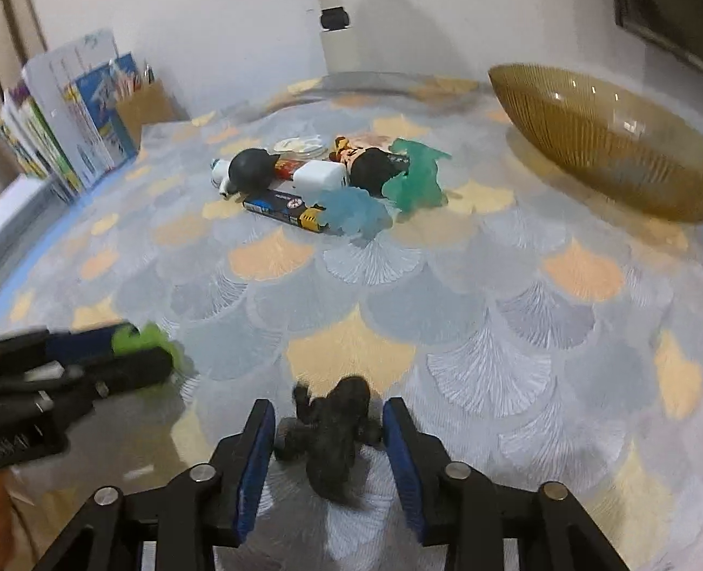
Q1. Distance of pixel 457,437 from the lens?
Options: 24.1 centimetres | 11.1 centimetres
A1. 11.1 centimetres

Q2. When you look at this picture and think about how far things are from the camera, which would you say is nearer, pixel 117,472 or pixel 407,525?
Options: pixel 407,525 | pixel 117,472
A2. pixel 407,525

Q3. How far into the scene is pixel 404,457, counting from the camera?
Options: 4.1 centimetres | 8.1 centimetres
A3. 8.1 centimetres

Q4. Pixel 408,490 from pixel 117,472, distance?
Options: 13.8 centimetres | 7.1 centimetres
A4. 13.8 centimetres

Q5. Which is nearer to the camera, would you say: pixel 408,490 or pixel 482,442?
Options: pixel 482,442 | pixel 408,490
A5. pixel 408,490

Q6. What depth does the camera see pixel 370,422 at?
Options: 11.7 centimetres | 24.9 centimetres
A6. 11.7 centimetres

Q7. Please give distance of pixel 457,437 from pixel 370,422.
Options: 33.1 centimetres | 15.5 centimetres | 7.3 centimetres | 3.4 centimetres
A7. 3.4 centimetres

